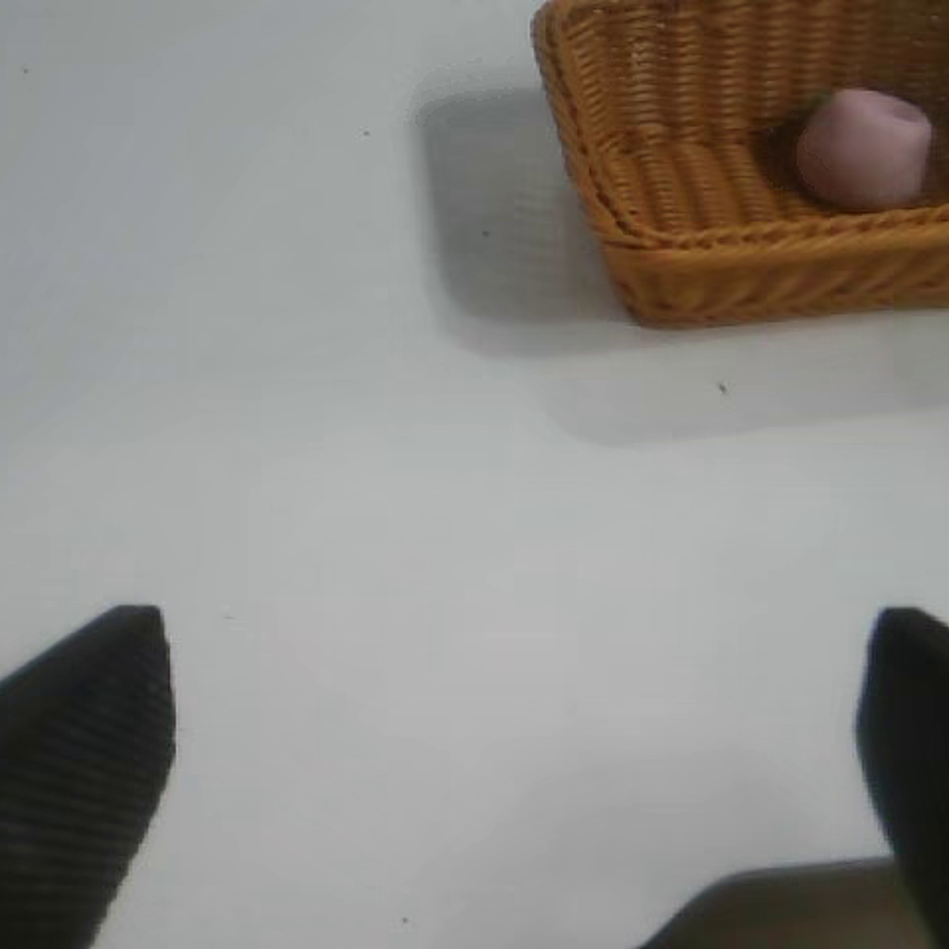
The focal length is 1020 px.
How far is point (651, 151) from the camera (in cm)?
50.0
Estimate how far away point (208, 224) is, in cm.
47.0
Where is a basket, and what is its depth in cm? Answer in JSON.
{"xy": [772, 267], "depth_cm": 38.4}
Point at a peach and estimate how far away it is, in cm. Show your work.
Pixel: (864, 149)
Edge pixels: (799, 140), (927, 163)
Size in pixels = √((927 − 799)² + (163 − 140)²) = 130 px
True size ≈ 5.8 cm
Distance from the camera = focal length × true size ÷ size in pixels = 1020 × 5.8 ÷ 130 = 45.5 cm
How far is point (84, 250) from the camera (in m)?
0.458
